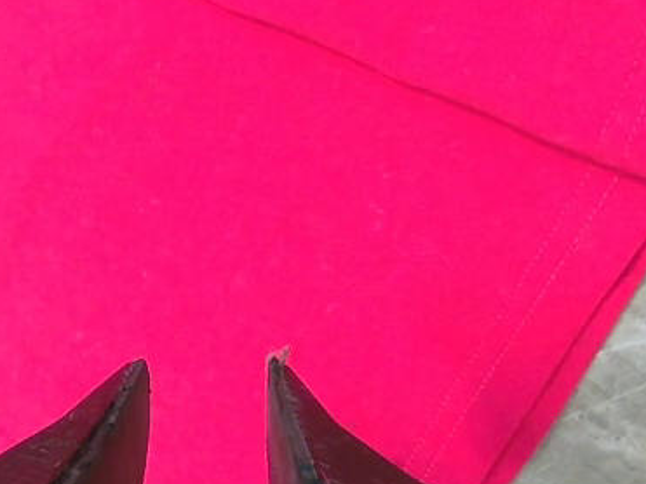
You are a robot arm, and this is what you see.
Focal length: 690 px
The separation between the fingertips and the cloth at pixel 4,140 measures 0.161 m.
